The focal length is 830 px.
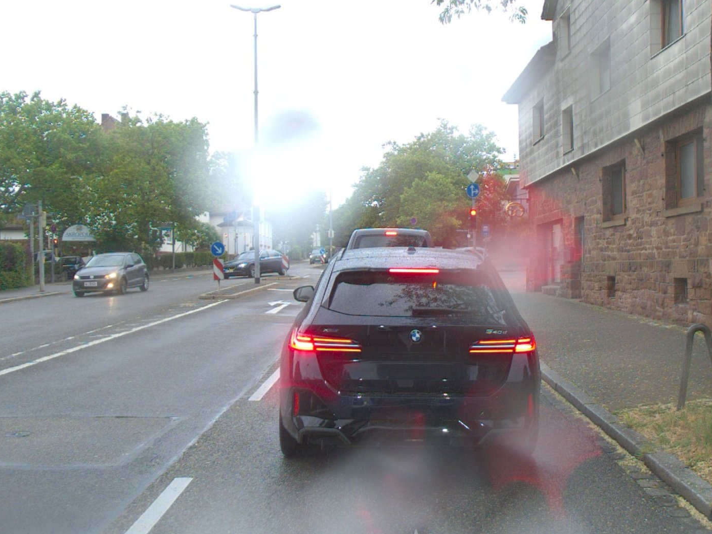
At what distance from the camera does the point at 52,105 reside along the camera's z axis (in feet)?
187

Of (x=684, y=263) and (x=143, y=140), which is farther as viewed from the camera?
(x=143, y=140)

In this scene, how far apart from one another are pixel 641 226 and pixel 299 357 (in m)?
12.6

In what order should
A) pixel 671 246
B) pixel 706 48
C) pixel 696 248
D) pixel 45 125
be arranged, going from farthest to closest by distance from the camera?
1. pixel 45 125
2. pixel 671 246
3. pixel 696 248
4. pixel 706 48

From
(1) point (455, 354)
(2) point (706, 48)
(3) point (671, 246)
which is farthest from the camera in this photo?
(3) point (671, 246)

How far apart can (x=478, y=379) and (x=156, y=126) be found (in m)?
53.8

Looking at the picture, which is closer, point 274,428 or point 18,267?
point 274,428

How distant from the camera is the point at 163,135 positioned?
192 feet

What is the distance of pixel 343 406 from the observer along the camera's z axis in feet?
17.2

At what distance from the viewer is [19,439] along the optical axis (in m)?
6.86

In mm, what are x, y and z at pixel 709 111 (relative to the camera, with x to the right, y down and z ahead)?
(5707, -2394, 12931)

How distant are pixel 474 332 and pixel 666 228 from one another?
35.8 ft

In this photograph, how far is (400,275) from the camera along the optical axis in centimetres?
531

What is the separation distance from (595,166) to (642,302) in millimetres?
4625

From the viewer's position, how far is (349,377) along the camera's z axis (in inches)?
207

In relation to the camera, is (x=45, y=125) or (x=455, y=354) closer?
(x=455, y=354)

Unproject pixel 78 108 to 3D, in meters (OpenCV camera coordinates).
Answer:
(-19.30, -10.53, 58.92)

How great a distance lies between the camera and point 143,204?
55.3 metres

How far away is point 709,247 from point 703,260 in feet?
0.72

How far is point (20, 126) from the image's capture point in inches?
2176

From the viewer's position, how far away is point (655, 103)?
47.9 ft

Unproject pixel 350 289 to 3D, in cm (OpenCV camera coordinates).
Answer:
(-3, 14, 534)

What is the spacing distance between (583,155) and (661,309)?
18.7 feet
